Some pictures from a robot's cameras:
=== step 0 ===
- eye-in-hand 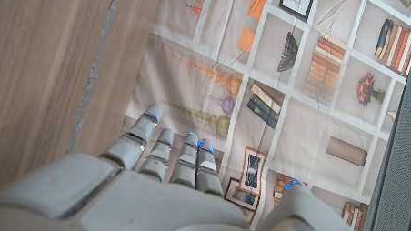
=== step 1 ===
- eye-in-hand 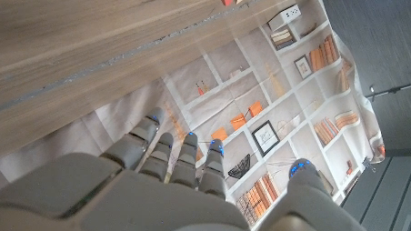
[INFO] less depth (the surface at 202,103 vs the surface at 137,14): surface at 137,14
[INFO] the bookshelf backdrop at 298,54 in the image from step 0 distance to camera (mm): 599
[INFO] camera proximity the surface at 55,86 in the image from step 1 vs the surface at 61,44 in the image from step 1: surface at 61,44 in the image from step 1
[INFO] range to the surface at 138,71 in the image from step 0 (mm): 527
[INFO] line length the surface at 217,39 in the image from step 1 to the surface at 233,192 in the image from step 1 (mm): 450
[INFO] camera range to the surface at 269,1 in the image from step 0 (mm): 590
